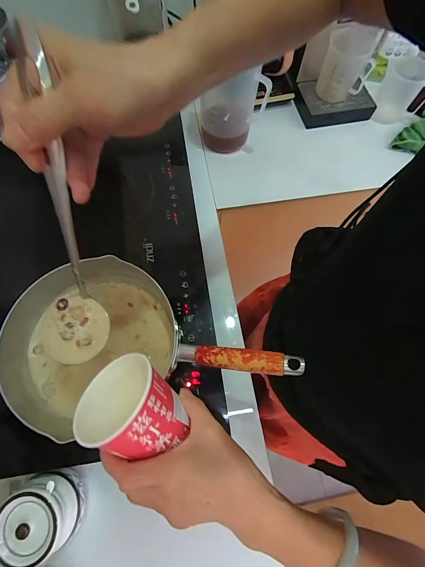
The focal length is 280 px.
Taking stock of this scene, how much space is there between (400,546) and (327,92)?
0.842 meters

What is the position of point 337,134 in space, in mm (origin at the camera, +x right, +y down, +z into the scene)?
(333, -397, 732)

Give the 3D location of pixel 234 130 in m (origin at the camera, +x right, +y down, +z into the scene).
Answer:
(0.049, -0.347, 0.623)

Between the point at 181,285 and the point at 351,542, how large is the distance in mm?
361

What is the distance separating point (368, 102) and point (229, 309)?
0.646 metres

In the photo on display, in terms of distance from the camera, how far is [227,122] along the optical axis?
0.599 metres

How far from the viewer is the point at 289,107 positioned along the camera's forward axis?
728mm

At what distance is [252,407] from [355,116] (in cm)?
75.5

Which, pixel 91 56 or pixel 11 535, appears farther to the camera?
pixel 11 535

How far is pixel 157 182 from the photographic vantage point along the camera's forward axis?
0.543m

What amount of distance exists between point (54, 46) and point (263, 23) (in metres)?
0.157

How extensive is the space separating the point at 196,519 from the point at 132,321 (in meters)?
0.265

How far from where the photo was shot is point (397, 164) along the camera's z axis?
0.746m

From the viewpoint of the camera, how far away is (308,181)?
2.482ft

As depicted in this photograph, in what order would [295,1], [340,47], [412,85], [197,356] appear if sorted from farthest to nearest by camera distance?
[412,85], [340,47], [197,356], [295,1]

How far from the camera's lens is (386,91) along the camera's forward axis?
2.310 feet

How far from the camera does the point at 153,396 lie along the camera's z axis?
0.247 metres

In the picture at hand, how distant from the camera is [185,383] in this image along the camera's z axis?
1.376ft

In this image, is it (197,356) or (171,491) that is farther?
(197,356)

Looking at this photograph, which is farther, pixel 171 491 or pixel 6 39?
pixel 6 39

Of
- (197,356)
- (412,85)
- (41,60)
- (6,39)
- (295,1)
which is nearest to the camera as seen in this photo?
(41,60)

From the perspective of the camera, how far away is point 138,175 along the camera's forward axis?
0.531 m

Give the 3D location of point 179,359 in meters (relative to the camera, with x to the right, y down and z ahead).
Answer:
(-0.042, 0.098, 0.354)
